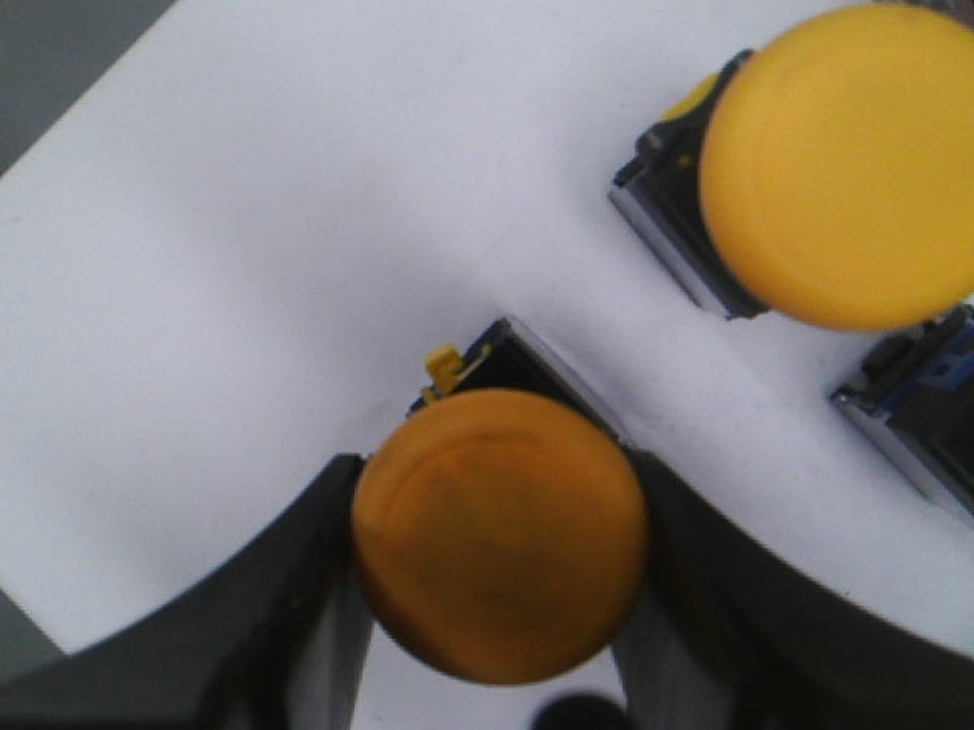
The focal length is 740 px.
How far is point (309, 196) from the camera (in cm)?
16.4
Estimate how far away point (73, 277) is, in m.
0.168
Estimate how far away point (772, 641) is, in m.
0.068
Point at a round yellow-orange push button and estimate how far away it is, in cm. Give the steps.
Position in the image: (499, 533)
Opposite edges: (381, 447), (618, 625)
Span in pixels = √((618 - 381)² + (625 - 447)²) = 296 px
True span ≈ 3.8 cm
Distance = focal length · true span / span in pixels = 740 · 3.8 / 296 = 9.5 cm
